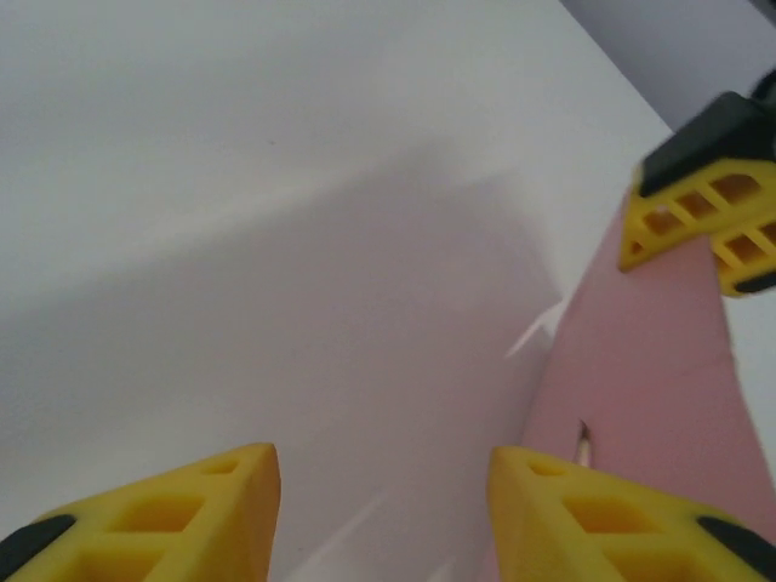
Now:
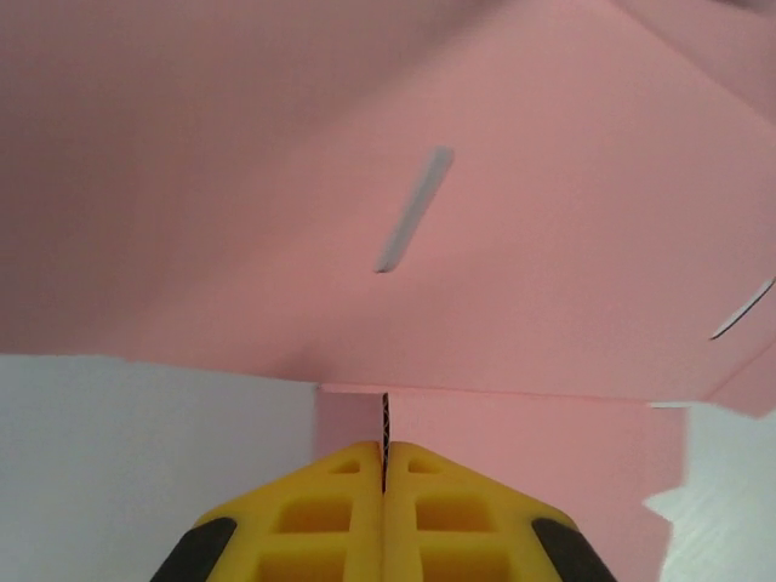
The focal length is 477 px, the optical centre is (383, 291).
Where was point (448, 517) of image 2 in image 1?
on the gripper
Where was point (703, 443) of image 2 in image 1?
hidden
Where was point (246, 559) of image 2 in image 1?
on the gripper
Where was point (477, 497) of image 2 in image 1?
on the gripper
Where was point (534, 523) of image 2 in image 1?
on the gripper
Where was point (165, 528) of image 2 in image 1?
out of view
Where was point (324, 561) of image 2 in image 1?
on the gripper
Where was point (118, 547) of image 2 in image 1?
out of view
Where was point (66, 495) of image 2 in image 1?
out of view
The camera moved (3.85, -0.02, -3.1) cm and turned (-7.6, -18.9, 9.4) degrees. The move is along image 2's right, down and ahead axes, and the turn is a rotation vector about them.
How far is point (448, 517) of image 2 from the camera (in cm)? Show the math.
In image 1: it moves with the camera, so can't triangulate
Depth ≈ 7.3 cm
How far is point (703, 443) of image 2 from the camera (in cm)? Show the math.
In image 1: hidden, so can't triangulate
Depth ≈ 26.0 cm
